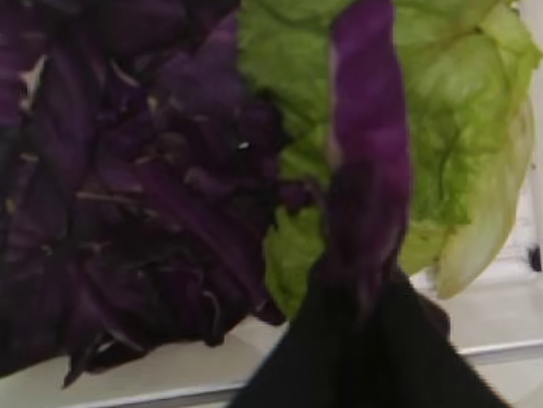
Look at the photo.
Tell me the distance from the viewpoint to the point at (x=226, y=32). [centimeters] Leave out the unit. 21.8
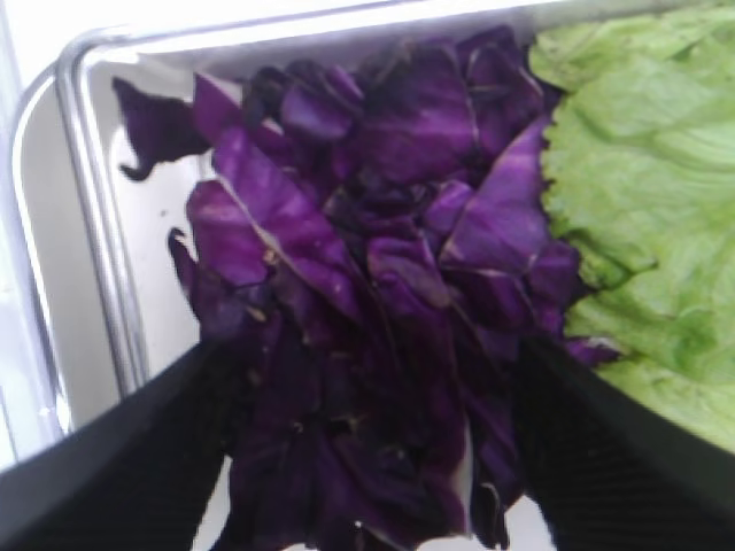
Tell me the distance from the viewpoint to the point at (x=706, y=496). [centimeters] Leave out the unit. 6.1
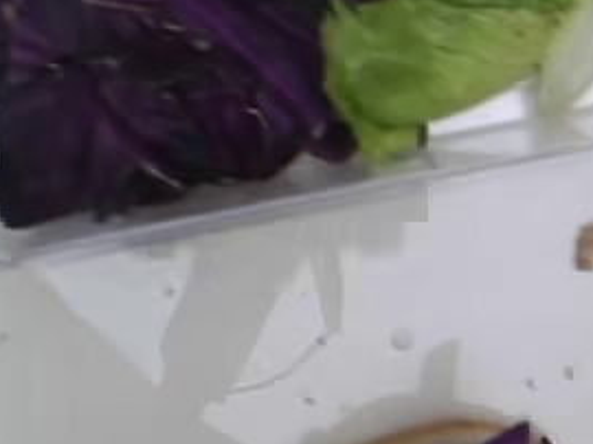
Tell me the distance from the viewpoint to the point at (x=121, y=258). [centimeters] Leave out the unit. 28.7
